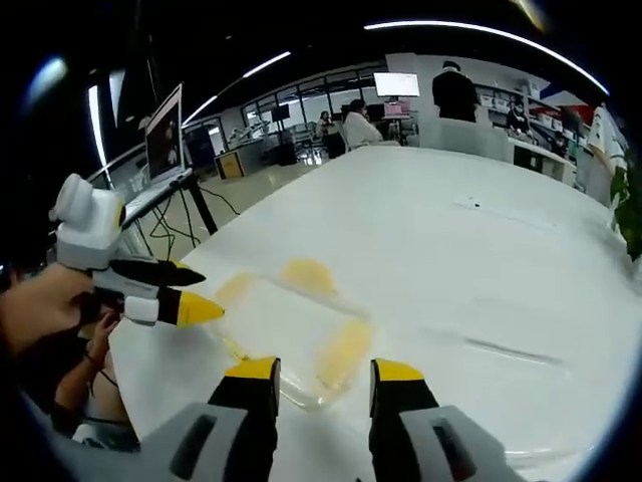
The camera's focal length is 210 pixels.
depth at the spot at 310,209 = 16.3in
the spot at 500,272 distance from viewpoint = 7.7in
depth reading for the spot at 305,143 = 173.2in
the spot at 483,259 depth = 8.6in
the spot at 340,258 camera range = 10.9in
the spot at 411,169 z distance from camera = 20.0in
Distance (the spot at 231,196, the spot at 500,272) = 140.5in
the spot at 231,196 camera distance = 123.8in
